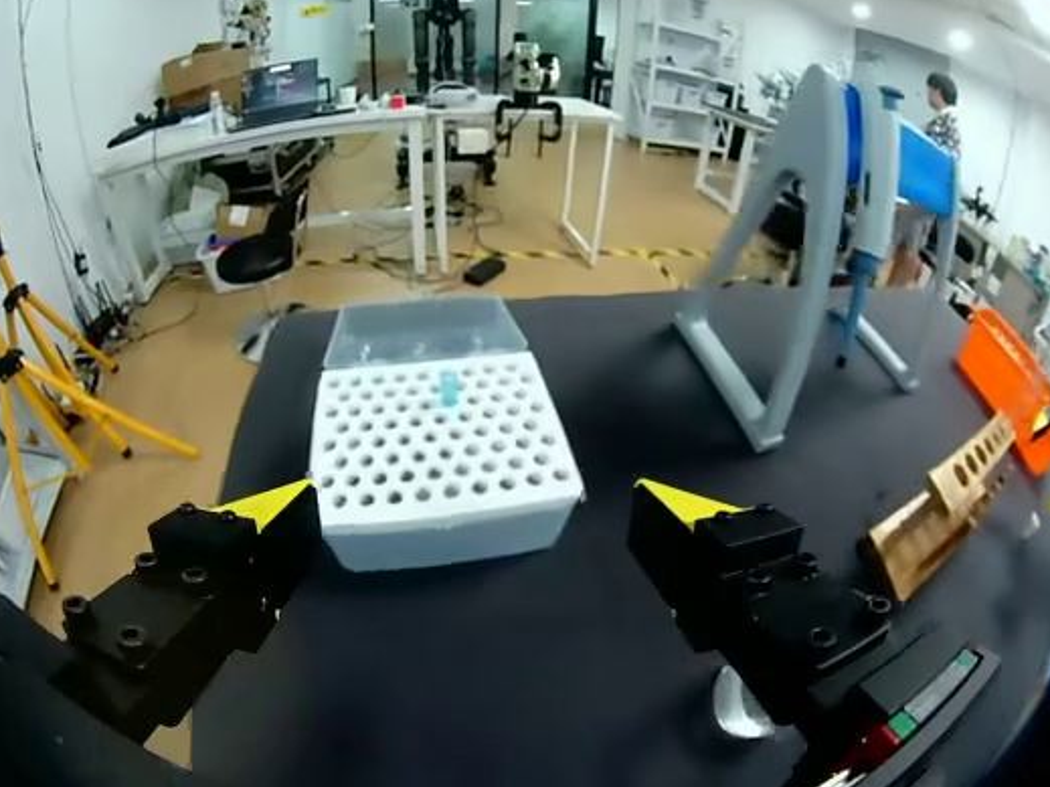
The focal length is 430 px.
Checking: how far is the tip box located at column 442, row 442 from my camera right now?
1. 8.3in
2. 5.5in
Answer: 1. 8.3in
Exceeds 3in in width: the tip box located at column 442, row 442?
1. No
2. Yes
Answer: 2. Yes
